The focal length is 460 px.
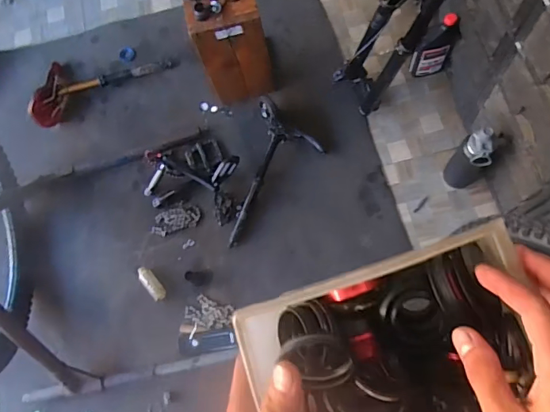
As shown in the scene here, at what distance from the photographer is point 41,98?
1540 mm

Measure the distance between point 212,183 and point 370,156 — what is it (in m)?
0.512

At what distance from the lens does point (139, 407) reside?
4.486 feet

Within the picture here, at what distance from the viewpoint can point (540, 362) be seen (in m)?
0.265

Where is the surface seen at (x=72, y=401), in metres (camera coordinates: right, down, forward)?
(-0.581, 0.562, 1.384)

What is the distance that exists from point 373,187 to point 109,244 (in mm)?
862

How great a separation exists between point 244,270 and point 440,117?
0.821 m

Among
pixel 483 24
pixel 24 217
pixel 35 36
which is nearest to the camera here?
pixel 483 24

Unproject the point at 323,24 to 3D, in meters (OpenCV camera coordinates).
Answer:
(0.181, -0.675, 1.688)

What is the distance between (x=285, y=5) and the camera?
161.9cm

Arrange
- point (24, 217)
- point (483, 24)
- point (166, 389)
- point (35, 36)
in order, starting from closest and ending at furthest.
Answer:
1. point (483, 24)
2. point (166, 389)
3. point (24, 217)
4. point (35, 36)

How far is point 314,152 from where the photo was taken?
57.56 inches

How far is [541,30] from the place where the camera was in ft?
3.045

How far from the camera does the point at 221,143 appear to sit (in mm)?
1547

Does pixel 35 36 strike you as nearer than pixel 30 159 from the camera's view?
No

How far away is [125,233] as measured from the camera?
1.509 metres

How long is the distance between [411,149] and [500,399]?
1257mm

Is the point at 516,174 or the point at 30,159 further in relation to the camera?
the point at 30,159

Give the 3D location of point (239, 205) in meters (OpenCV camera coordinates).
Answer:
(-0.109, -0.002, 1.455)

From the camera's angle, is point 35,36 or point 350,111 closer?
point 350,111

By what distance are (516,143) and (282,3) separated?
0.932 metres

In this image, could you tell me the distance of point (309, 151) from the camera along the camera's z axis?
1.461 metres

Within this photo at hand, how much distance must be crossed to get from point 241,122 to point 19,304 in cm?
87.2
